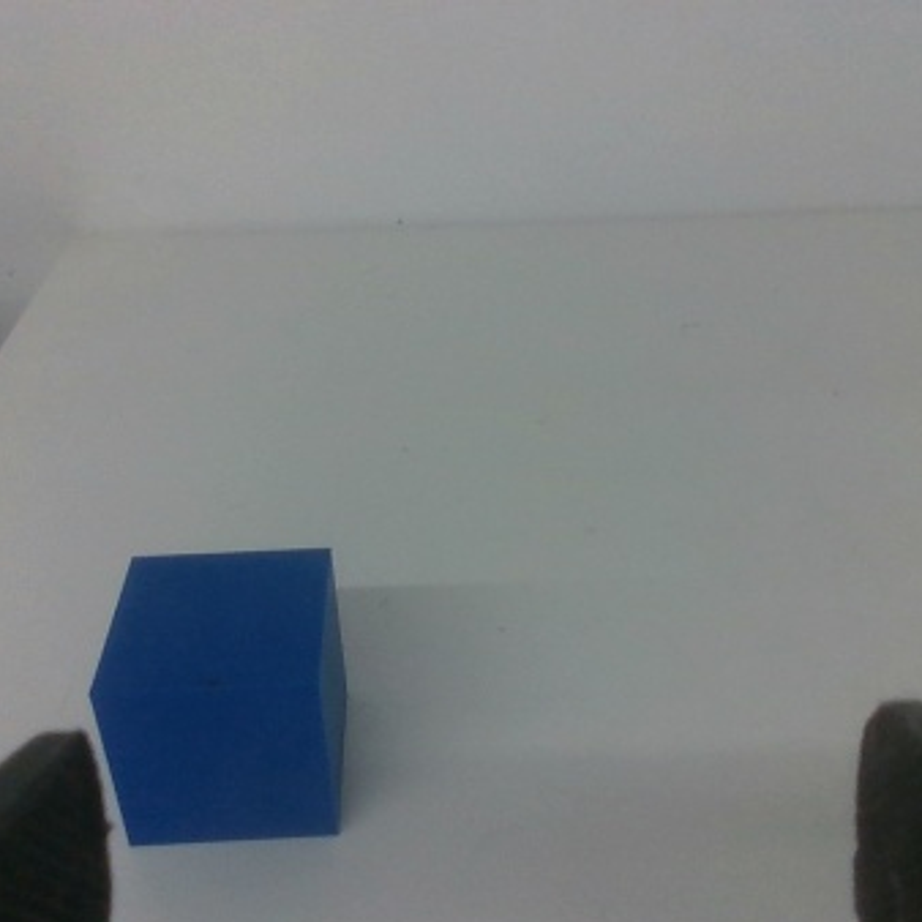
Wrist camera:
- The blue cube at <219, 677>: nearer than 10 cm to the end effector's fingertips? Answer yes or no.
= no
